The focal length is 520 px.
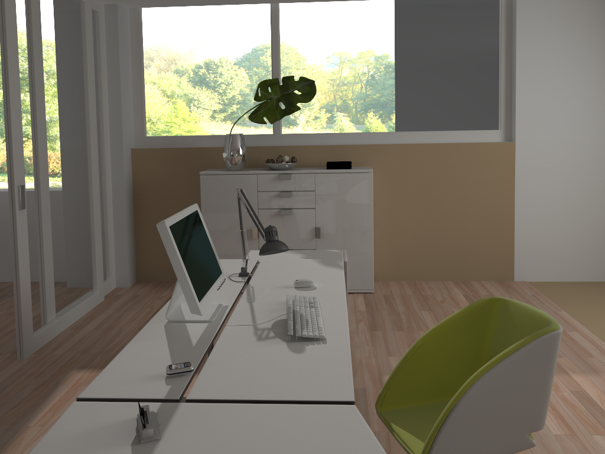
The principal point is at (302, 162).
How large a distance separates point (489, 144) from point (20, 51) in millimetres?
3876

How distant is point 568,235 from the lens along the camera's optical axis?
4.82m

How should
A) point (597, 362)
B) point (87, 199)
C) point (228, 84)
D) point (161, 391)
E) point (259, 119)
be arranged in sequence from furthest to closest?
point (228, 84), point (259, 119), point (87, 199), point (597, 362), point (161, 391)

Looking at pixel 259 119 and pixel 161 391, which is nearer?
pixel 161 391

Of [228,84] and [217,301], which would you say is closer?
[217,301]

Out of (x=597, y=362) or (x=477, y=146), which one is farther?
(x=477, y=146)

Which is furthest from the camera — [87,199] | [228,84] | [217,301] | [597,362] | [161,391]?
[228,84]

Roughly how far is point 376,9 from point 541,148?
200cm

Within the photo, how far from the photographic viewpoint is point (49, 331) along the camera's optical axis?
3.67 metres

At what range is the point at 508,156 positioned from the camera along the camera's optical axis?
4.80 metres

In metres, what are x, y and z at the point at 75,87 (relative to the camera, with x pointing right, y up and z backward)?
(-1.80, 0.60, -4.12)

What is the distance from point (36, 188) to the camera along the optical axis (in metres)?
3.56

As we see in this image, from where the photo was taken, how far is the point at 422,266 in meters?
4.91

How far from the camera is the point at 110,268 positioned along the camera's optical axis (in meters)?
4.78

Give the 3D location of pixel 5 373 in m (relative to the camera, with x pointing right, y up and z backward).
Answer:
(-1.82, -1.29, -3.18)

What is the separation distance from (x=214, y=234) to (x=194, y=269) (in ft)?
8.59

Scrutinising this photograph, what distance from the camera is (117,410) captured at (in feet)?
4.68

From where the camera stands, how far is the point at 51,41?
3776 millimetres

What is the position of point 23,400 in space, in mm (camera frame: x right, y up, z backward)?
(-1530, -1303, -2851)

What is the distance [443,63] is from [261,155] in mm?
1920

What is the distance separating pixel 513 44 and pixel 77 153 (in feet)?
12.9

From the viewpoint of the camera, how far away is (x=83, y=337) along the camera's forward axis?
3722 millimetres

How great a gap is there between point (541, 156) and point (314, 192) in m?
2.13
